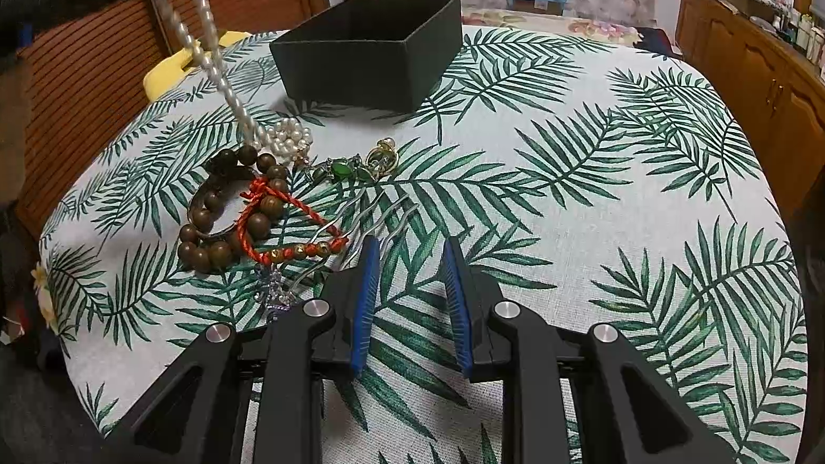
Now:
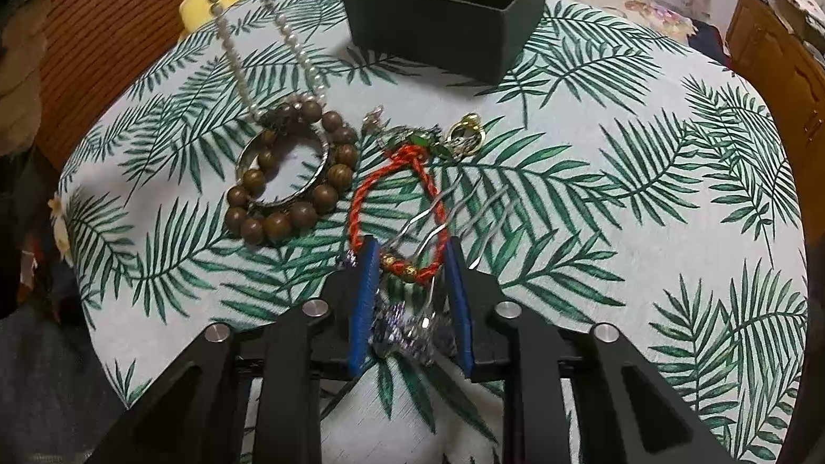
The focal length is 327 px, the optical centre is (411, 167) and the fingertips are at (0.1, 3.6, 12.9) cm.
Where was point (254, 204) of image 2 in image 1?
[203, 239]
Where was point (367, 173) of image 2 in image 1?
[297, 202]
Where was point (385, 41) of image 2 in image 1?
[313, 89]
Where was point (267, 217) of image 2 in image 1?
[211, 246]
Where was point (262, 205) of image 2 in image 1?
[208, 238]
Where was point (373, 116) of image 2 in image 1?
[300, 153]
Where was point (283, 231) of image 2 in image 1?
[226, 257]
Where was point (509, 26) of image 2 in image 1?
[413, 55]
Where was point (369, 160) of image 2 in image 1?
[299, 191]
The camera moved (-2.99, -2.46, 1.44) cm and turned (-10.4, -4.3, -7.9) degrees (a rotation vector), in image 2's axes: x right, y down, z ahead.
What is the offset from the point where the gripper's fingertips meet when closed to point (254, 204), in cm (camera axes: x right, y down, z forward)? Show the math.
Match in image 1: (203, 239)
Lens distortion: too large to triangulate
Estimated depth ~ 15.3 cm
Right of the camera ~ -8.0 cm
Down from the camera ~ 1.9 cm
Offset = (right, down, depth) - fingertips = (-8.0, 1.9, 15.3) - (0.1, 3.6, 12.9) = (-8.1, -1.7, 2.4) cm
Between the fingers? no
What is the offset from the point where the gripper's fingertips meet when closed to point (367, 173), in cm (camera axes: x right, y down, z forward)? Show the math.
Match in image 1: (297, 202)
Lens distortion: small
Without the rotation = (297, 202) rotated by (10.4, 4.3, 7.9) degrees = (324, 129)
Parallax in y = 129 - 173 = -44 px
Pixels from centre = 129 - 167 = -38 px
Depth = (focal length * move down - pixels from centre * move ahead) / parallax = (327 * (-2.46) - (-38) * 1.44) / (-44) = (-804.42 - (-54.72)) / (-44) = -749.7 / (-44) = 17.0 cm
Right of the camera = (x - centre x) * depth / focal length = (367 - 411) * 17.0 / 327 = -2.3 cm
Down from the camera = (y - centre y) * depth / focal length = (173 - 167) * 17.0 / 327 = 0.3 cm
Offset = (right, down, depth) - fingertips = (-2.3, 0.3, 17.0) - (0.1, 3.6, 12.9) = (-2.4, -3.3, 4.1) cm
Between the fingers? no
